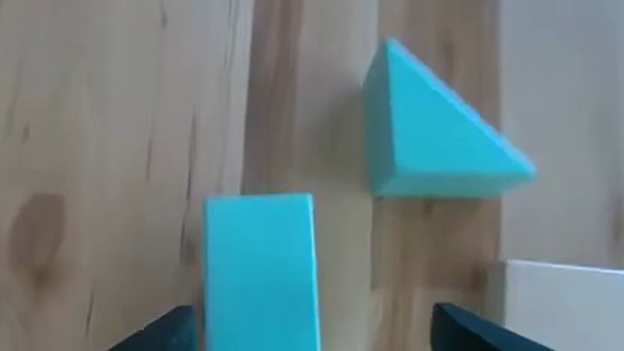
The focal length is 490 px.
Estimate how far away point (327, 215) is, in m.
0.163
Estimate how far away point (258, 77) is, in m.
0.168
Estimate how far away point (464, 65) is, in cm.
17.1
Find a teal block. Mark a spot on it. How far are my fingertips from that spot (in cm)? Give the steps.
Where the fingertips would meet: at (321, 323), depth ≈ 10.9 cm
Teal block: at (261, 320), depth ≈ 12.7 cm
Forward = object depth − fingertip depth = 12.7 − 10.9 = 1.8 cm
Right of the fingertips ≈ -1.4 cm
Down from the fingertips ≈ 0.2 cm
Total distance = √(forward² + right² + down²) = √(1.8² + (-1.4)² + 0.2²) = 2.3 cm
